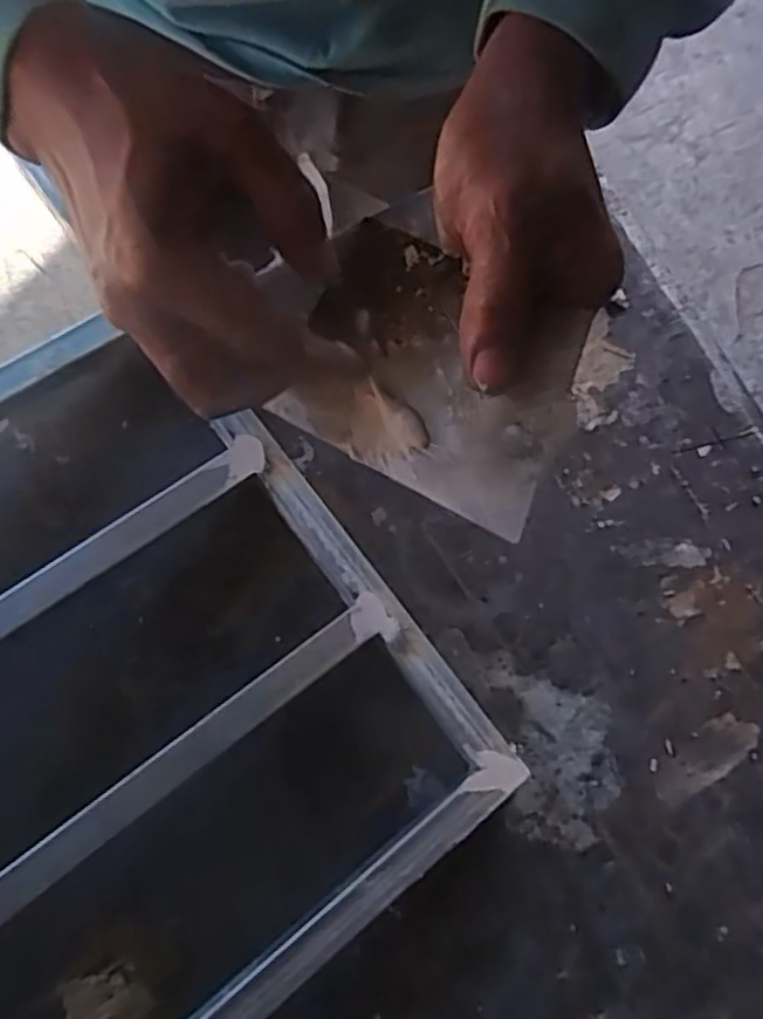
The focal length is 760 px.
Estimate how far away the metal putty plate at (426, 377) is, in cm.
30.3
